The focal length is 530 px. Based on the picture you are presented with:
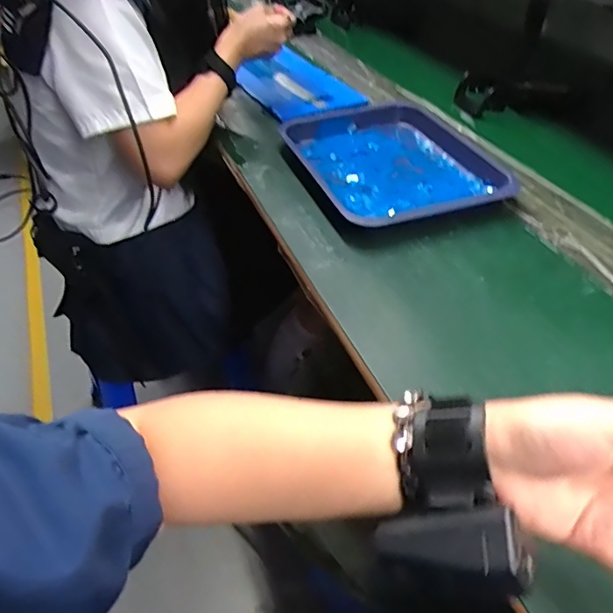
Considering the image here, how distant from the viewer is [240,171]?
651 mm

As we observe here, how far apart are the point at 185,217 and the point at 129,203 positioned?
0.306ft

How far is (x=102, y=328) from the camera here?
33.59 inches

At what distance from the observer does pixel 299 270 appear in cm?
52.6

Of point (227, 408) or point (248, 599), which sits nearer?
point (227, 408)

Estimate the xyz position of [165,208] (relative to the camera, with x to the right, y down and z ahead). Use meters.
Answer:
(-0.198, -0.137, 0.743)

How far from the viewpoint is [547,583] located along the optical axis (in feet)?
1.003

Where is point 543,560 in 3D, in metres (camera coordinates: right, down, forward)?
(0.140, 0.150, 0.312)

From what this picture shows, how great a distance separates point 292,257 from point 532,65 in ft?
4.233

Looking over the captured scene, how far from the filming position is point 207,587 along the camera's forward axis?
913 mm

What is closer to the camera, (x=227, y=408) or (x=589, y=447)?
(x=589, y=447)

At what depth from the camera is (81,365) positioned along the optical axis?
922mm

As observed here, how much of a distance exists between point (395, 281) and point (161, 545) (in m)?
0.652

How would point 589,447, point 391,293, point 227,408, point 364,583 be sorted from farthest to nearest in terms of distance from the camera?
point 364,583 → point 391,293 → point 227,408 → point 589,447

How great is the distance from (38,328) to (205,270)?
0.263m

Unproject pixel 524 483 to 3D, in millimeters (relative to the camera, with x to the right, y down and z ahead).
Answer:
(104, 84, 251)

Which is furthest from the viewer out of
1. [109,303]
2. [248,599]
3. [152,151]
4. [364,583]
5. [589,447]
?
[248,599]

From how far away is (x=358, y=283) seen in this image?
1.660ft

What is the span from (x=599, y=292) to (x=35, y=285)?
68.2 cm

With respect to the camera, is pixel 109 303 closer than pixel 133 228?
No

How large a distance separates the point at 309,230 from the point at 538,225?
0.245 m

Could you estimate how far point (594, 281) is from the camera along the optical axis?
1.640ft

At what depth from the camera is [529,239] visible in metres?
0.547
